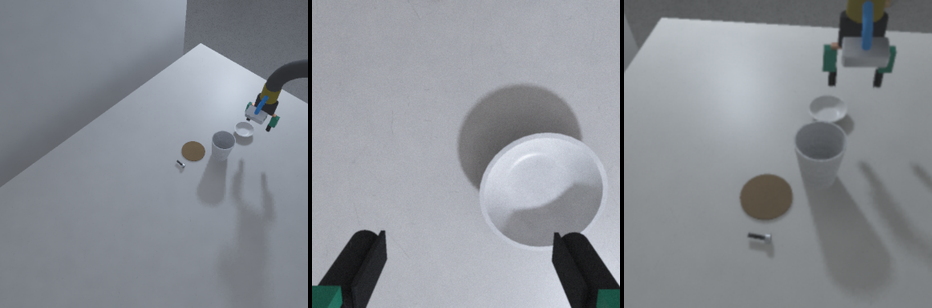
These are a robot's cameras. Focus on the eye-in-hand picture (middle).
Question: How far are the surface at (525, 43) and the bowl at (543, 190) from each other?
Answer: about 9.2 cm

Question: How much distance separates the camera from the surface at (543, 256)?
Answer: about 22.5 cm

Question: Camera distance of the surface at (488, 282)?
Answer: about 23.2 cm

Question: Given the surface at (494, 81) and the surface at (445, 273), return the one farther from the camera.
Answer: the surface at (445, 273)

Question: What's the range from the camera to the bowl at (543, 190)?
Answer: about 20.6 cm

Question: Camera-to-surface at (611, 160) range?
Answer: about 20.3 cm

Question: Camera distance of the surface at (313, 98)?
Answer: about 19.5 cm

